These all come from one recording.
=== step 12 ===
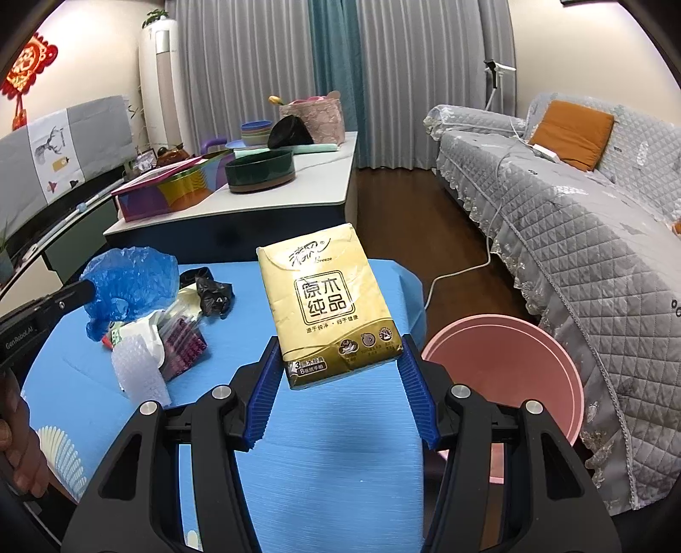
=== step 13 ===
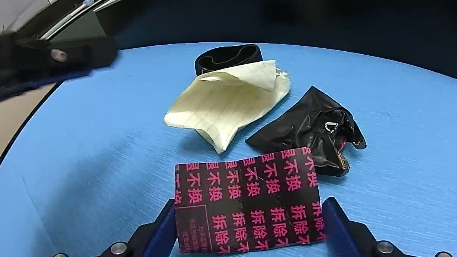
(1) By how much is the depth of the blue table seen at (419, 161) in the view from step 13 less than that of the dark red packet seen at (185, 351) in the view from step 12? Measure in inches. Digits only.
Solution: 5.6
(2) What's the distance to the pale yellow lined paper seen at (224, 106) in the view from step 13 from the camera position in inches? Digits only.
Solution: 6.0
